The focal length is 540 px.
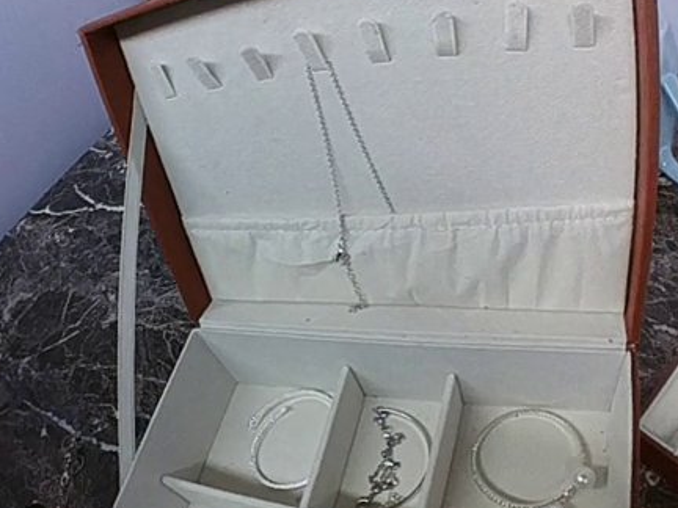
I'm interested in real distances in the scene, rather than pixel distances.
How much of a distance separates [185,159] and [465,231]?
0.139m

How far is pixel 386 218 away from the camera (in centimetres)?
23.3

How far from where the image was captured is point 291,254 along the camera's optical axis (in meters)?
0.264

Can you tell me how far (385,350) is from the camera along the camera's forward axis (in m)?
0.248

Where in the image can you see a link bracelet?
(388, 460)

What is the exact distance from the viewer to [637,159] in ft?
0.560

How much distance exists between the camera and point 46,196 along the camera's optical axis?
1.987 ft

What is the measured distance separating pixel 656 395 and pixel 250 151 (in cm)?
23.2

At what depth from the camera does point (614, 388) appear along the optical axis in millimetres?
216

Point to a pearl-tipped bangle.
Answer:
(526, 463)

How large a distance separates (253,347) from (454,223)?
0.128 metres

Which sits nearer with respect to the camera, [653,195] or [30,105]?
[653,195]

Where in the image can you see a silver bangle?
(283, 438)

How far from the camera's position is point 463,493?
0.230m

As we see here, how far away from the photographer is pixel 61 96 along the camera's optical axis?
0.656m

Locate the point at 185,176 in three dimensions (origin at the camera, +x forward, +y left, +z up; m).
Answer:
(0.263, 0.077, 0.040)

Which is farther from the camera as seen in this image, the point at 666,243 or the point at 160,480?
the point at 666,243

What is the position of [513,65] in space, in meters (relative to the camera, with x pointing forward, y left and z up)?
(0.174, -0.061, 0.066)

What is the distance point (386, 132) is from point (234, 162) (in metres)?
0.078

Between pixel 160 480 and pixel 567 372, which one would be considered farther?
pixel 160 480

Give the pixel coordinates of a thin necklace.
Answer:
(342, 237)
